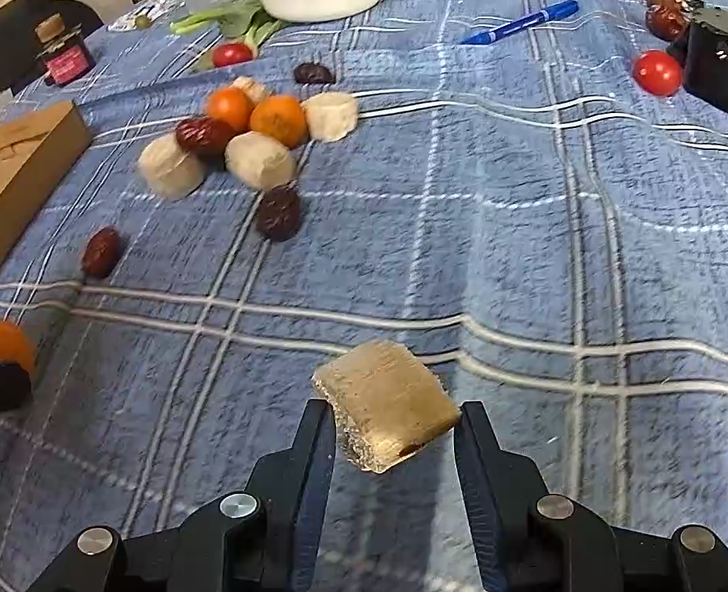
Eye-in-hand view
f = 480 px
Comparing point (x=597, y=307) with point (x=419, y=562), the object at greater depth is point (x=597, y=307).
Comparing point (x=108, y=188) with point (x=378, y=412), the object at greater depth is point (x=108, y=188).
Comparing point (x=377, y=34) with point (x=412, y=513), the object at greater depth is point (x=377, y=34).
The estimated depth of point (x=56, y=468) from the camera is 16.8 cm.
